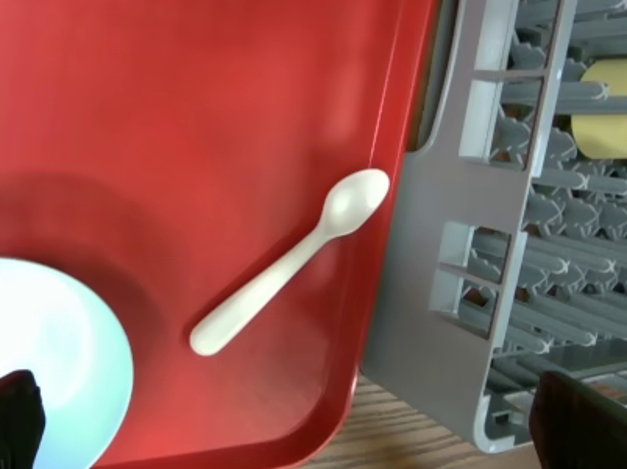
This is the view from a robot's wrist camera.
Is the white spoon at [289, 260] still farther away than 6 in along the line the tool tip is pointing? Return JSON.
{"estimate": true}
